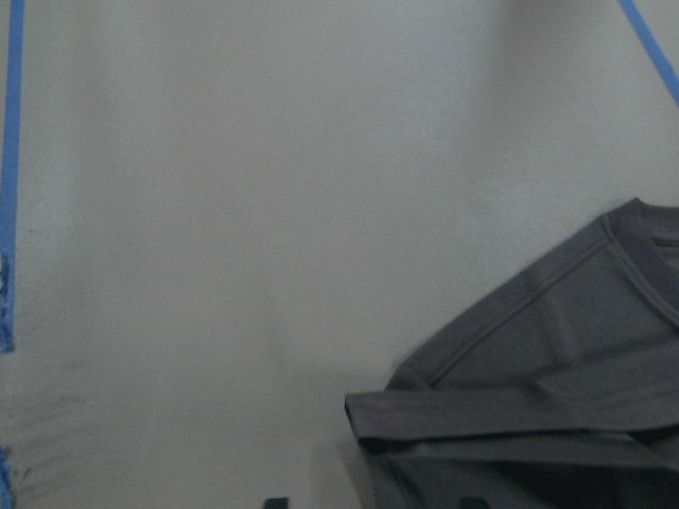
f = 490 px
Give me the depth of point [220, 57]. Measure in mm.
316 millimeters

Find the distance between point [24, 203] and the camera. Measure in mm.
279 millimeters

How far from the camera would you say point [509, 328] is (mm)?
247 millimeters

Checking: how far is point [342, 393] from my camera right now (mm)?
237 millimeters

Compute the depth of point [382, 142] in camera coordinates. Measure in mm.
290 millimeters

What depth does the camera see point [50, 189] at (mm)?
282 millimeters

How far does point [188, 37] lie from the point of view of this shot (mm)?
322 millimeters

